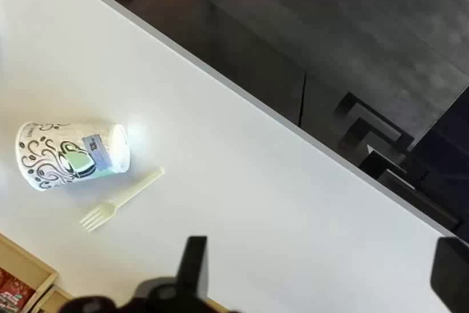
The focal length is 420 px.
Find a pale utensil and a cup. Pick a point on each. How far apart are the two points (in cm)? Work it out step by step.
Pale utensil: at (101, 214), depth: about 60.4 cm
Cup: at (68, 152), depth: about 50.1 cm
Difference across the image: about 7.5 cm
Depth difference = 60.4 - 50.1 = 10.3 cm
Total distance = sqrt(difference across the image^2 + depth difference^2) = sqrt(7.5^2 + 10.3^2) = 12.7 cm
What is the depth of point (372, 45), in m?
1.206
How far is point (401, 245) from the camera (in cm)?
55.6
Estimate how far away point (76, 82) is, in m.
0.536
